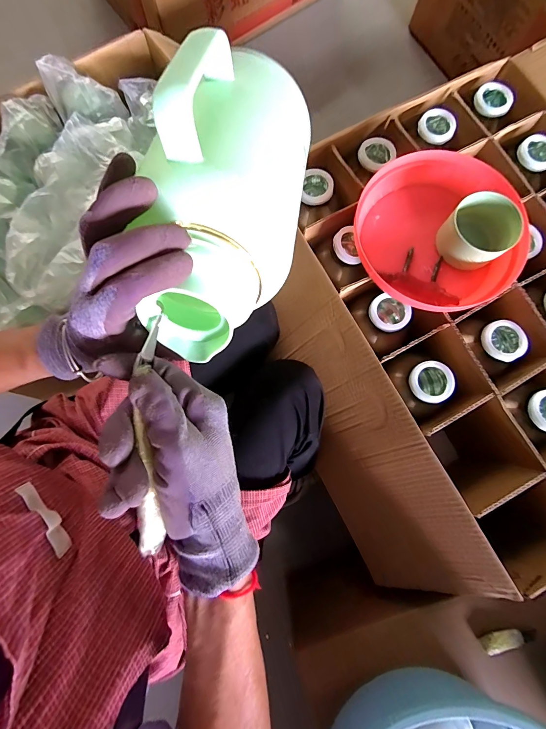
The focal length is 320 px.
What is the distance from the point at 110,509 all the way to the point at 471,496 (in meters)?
0.495

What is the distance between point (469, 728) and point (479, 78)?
99.3cm

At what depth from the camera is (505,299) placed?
0.502m

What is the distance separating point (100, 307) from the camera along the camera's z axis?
19.6cm

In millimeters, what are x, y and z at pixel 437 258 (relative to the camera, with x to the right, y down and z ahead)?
(245, -159, 492)

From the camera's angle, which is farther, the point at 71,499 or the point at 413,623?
the point at 413,623

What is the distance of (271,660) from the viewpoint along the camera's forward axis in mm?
634

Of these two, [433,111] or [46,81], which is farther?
[46,81]

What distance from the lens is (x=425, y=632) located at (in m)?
0.548

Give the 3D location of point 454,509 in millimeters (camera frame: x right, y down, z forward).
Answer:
(243, 195, 442)

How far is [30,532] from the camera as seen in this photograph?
22.7 centimetres

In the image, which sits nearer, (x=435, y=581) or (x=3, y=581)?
(x=3, y=581)

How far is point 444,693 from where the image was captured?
44.1 cm

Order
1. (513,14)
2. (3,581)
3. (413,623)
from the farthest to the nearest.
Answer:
(513,14)
(413,623)
(3,581)

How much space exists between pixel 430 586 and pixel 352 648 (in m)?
0.184

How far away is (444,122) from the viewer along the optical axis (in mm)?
548

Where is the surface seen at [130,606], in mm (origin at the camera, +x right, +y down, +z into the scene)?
(-114, 193, 257)

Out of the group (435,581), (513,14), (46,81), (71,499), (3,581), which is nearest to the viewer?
(3,581)

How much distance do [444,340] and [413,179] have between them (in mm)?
247

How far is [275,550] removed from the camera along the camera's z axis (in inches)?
29.24

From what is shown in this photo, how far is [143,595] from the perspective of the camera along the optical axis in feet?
0.893

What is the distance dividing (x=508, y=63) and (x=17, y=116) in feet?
3.037

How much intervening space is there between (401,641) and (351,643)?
0.272 ft
